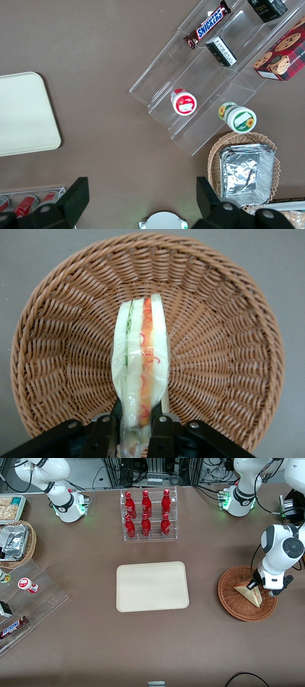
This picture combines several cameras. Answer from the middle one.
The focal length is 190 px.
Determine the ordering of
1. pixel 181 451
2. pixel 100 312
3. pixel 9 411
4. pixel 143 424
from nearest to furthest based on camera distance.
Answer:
1. pixel 181 451
2. pixel 143 424
3. pixel 100 312
4. pixel 9 411

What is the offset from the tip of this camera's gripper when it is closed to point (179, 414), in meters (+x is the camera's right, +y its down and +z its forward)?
(0.046, 0.040, 0.083)

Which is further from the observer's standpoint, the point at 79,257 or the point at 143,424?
the point at 79,257

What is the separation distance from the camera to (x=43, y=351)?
0.691 ft

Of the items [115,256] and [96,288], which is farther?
[96,288]

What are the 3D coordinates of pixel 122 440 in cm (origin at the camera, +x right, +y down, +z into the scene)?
(-2.2, 6.6, 12.9)

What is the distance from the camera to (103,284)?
21.6 cm

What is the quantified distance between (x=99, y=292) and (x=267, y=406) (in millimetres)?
231

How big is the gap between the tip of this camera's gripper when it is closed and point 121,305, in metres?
0.093

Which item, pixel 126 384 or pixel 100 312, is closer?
pixel 126 384

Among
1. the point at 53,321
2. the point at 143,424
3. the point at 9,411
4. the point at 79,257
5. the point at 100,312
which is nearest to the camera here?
the point at 143,424

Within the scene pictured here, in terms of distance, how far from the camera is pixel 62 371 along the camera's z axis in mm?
237

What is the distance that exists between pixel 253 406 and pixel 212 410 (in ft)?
0.170

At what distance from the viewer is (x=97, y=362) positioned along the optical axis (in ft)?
0.777

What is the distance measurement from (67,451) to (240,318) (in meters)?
0.205

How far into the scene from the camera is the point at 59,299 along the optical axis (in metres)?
0.198

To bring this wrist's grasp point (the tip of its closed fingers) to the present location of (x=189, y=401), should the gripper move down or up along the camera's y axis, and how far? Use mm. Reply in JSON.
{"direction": "down", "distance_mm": 21}

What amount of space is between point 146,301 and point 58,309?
105mm

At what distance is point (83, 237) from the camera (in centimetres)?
23.1

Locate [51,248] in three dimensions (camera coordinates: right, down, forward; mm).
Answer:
(-129, -123, 231)

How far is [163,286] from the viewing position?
9.00 inches

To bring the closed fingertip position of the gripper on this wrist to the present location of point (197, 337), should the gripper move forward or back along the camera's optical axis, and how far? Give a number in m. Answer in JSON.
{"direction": "forward", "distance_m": 0.070}

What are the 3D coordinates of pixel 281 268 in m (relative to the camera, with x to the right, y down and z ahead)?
(0.170, -0.104, 0.245)

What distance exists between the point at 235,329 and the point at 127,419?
16.8cm

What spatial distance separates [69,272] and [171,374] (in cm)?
16.4

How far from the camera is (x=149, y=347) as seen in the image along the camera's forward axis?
0.149 m

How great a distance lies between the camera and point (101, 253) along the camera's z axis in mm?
181
